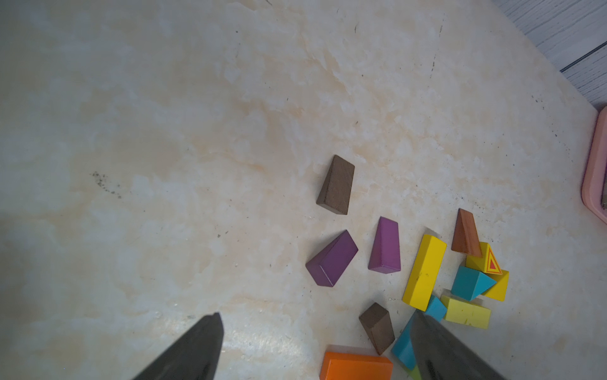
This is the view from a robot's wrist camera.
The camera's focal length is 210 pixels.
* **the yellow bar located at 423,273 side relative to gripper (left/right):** right
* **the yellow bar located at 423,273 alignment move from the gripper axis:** right 146 mm, down 114 mm
